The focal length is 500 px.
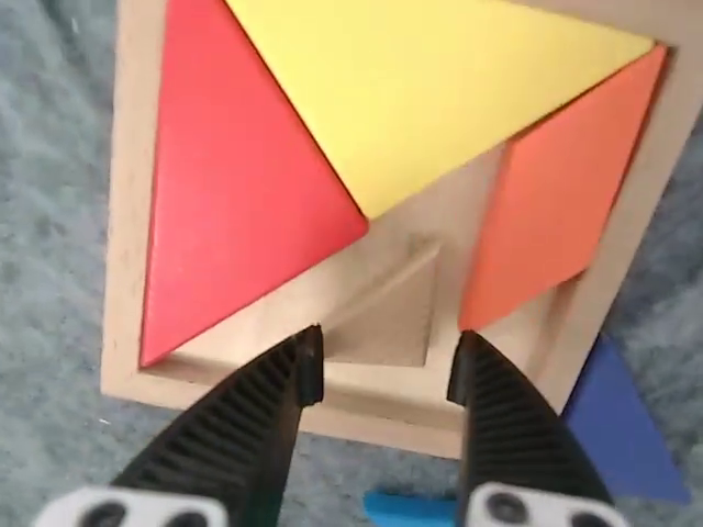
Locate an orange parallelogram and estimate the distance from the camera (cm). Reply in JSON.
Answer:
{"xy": [550, 209], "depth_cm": 11.5}

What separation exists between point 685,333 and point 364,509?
0.106 metres

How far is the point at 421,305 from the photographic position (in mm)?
124

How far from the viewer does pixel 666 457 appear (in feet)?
0.450

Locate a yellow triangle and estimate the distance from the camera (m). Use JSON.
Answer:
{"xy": [417, 88], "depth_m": 0.104}

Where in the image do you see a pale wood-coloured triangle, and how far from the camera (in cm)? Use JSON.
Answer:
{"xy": [390, 320], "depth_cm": 12.5}

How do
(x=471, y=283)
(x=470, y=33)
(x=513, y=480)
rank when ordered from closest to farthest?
(x=513, y=480) → (x=470, y=33) → (x=471, y=283)

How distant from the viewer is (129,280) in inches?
4.84

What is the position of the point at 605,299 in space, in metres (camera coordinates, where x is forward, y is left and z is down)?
(0.123, -0.064, 0.010)

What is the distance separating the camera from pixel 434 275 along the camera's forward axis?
12.2cm

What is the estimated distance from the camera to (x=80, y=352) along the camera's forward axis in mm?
139

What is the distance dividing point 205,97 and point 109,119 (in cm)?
2.7

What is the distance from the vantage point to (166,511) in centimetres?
7.1

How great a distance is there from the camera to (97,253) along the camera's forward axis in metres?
0.128

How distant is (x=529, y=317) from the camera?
13.0 centimetres

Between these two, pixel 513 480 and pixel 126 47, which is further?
pixel 126 47

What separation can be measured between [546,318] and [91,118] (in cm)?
12.1

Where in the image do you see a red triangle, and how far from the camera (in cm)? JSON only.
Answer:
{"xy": [230, 187], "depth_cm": 11.2}

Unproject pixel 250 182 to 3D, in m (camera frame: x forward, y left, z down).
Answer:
(0.112, 0.021, -0.017)

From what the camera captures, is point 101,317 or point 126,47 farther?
point 101,317

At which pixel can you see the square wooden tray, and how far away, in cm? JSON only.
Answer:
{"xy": [129, 198], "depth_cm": 11.5}

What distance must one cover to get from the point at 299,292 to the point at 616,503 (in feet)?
0.392
